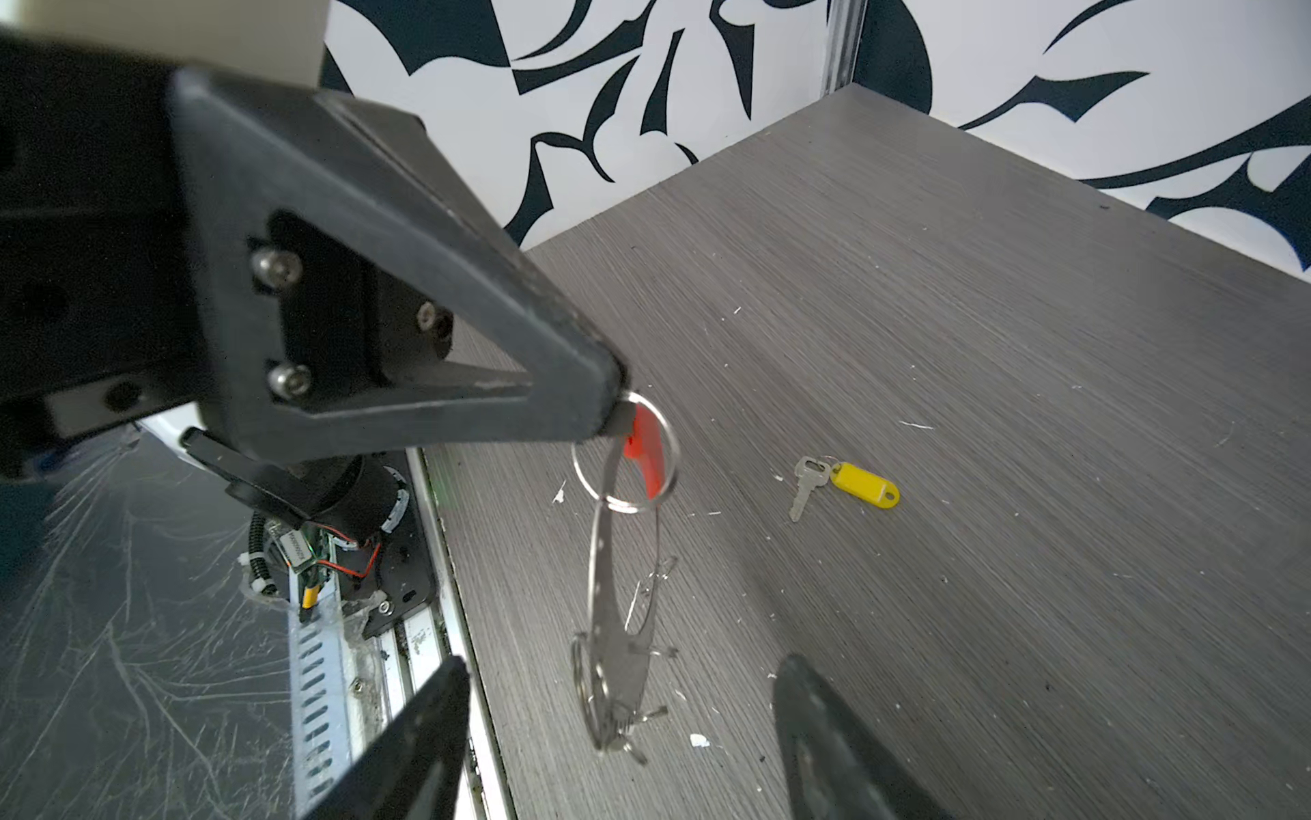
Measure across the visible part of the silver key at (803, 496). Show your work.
Real size: about 5.1 cm
Opposite edges: (796, 521), (816, 459)
Apparent size = sqrt((816 - 796)^2 + (521 - 459)^2) = 65 px
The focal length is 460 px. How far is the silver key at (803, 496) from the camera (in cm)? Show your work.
Distance from the camera = focal length * real size / apparent size = 460 * 5.1 / 65 = 36.1 cm
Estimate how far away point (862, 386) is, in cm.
39.2
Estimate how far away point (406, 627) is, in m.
0.349
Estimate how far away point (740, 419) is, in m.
0.396
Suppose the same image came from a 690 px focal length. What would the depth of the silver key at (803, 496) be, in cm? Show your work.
Distance from the camera = focal length * real size / apparent size = 690 * 5.1 / 65 = 54.1 cm
